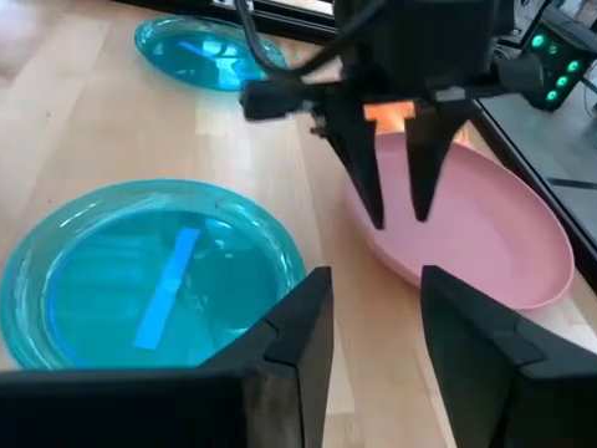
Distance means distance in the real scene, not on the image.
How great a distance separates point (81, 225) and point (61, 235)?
12 millimetres

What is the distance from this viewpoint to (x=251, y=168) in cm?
33.4

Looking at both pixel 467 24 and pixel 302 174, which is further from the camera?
pixel 302 174

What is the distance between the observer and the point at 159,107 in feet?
1.19

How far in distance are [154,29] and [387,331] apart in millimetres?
394

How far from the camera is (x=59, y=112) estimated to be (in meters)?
0.33

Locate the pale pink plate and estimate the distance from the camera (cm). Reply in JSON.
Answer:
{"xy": [483, 230], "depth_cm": 34.9}

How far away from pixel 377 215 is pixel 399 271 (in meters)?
0.04

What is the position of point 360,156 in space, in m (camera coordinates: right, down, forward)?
(0.037, -0.040, 0.238)

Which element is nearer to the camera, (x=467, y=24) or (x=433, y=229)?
(x=467, y=24)

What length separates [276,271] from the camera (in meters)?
0.27

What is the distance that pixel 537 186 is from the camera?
40.5cm

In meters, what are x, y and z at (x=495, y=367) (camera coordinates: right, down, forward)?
(0.032, 0.024, 0.064)

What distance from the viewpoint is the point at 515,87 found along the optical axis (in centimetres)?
23.3

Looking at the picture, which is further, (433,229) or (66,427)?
(433,229)

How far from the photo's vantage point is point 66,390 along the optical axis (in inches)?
1.46

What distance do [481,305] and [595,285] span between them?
0.34 m

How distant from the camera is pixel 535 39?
2593 mm
